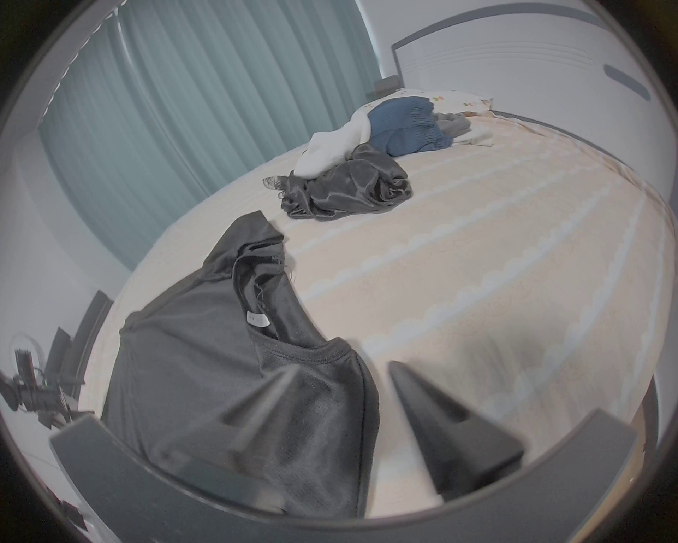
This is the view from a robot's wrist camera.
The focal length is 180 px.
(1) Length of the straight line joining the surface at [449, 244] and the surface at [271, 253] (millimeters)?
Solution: 205 mm
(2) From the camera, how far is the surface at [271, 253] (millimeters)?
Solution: 224 mm
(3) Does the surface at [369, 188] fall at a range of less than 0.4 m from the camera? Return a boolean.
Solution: true
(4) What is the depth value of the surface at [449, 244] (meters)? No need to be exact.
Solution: 0.16 m
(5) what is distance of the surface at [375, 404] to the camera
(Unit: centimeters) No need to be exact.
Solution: 9 cm
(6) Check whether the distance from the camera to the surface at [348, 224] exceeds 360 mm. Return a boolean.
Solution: false
